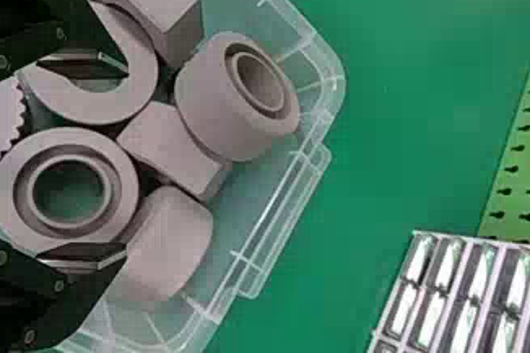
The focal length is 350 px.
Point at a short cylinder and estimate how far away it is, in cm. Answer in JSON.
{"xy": [178, 244], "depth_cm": 26.3}
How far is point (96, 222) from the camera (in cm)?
28.0
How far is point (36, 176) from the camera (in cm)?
25.9
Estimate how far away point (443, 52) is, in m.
0.617
